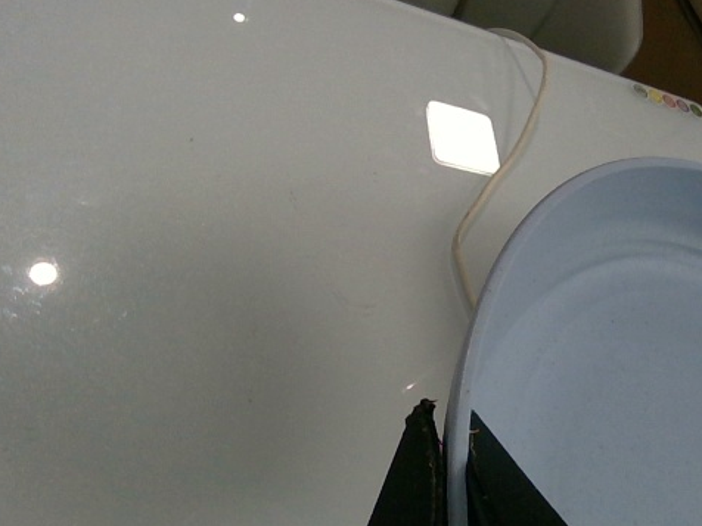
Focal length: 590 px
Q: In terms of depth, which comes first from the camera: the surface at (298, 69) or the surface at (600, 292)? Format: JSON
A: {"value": "surface at (600, 292)"}
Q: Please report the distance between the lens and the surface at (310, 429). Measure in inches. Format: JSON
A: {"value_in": 15.2}
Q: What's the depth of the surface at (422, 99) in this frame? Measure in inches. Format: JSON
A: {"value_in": 23.8}
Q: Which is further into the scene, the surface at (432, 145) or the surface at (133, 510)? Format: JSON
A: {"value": "surface at (432, 145)"}
